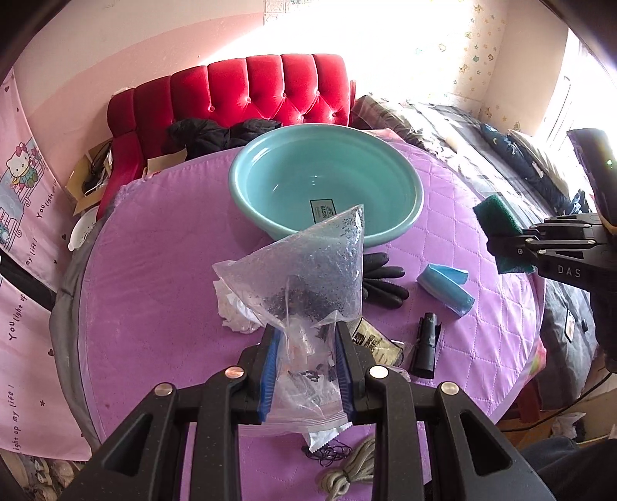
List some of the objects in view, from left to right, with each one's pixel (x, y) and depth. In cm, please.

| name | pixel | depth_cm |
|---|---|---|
| cardboard box | [155, 165] | 85.4 |
| black jacket | [200, 137] | 78.5 |
| crumpled white tissue | [236, 316] | 25.1 |
| turquoise plastic basin | [287, 180] | 39.5 |
| red tufted headboard | [289, 89] | 92.0 |
| crumpled white tissue | [315, 440] | 20.3 |
| black cord | [335, 450] | 20.6 |
| black glove | [376, 290] | 28.7 |
| black cylindrical flashlight | [422, 365] | 23.8 |
| light blue folded case | [443, 282] | 28.3 |

